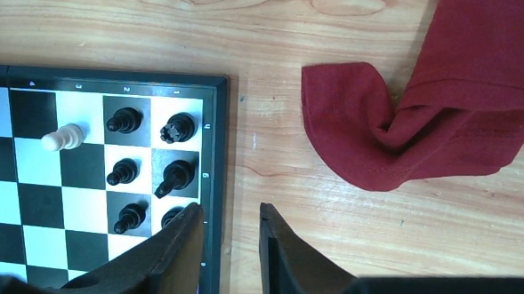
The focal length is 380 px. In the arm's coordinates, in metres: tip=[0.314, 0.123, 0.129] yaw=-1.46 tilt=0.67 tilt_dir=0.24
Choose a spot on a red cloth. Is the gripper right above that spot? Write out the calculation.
Red cloth: pixel (522, 55)
Spot straight below the gripper: (254, 158)
Offset right in the image ≈ 0.130 m
Offset up in the image ≈ 0.062 m
Image right, in the arm's axes = (cos(yaw), sin(yaw)) = (cos(-1.46), sin(-1.46)) = (0.111, -0.994)
Image up, in the arm's axes = (-sin(yaw), cos(yaw)) = (0.994, 0.111)
Move = offset right · image right + offset up · image up = 0.130 · (0.111, -0.994) + 0.062 · (0.994, 0.111) = (0.076, -0.122) m
Target = tip + move = (0.314, 0.123) + (0.076, -0.122) = (0.390, 0.001) m
Distance to move = √(0.076² + (-0.122)²) = 0.144 m
Lined up (within 0.02 m)? 0.144 ≥ 0.02, so no
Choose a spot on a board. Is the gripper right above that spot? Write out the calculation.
Board: pixel (1, 206)
Spot straight below the gripper: (254, 158)
Offset right in the image ≈ -0.178 m
Offset up in the image ≈ -0.036 m
Image right, in the arm's axes = (cos(yaw), sin(yaw)) = (cos(-1.46), sin(-1.46)) = (0.111, -0.994)
Image up, in the arm's axes = (-sin(yaw), cos(yaw)) = (0.994, 0.111)
Move = offset right · image right + offset up · image up = -0.178 · (0.111, -0.994) + (-0.036) · (0.994, 0.111) = (-0.056, 0.173) m
Target = tip + move = (0.314, 0.123) + (-0.056, 0.173) = (0.258, 0.296) m
Distance to move = √((-0.056)² + 0.173²) = 0.182 m
Lined up (within 0.02 m)? 0.182 ≥ 0.02, so no
